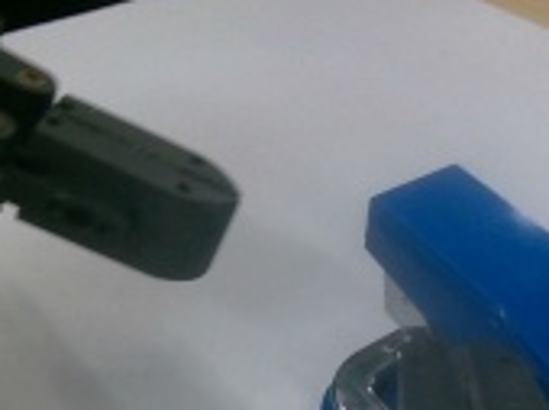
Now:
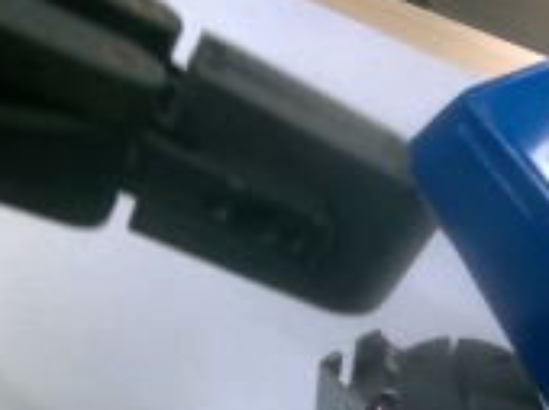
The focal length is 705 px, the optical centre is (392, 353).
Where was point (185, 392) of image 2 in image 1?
[298, 308]
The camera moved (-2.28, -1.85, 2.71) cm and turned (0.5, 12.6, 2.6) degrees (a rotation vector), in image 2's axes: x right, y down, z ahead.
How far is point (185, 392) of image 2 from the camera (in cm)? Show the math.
Same point in image 1: (298, 308)
Lens distortion: small
Without the rotation = (298, 308) rotated by (-0.5, -12.6, -2.6) degrees = (131, 320)
Disparity in y = 320 − 392 = -72 px
Pixels from centre = 320 − 353 = -33 px
Depth = (focal length × move down − pixels from centre × move ahead) / disparity = (705 × (-1.85) − (-33) × 2.71) / (-72) = (-1304.25 − (-89.43)) / (-72) = -1214.82 / (-72) = 16.9 cm
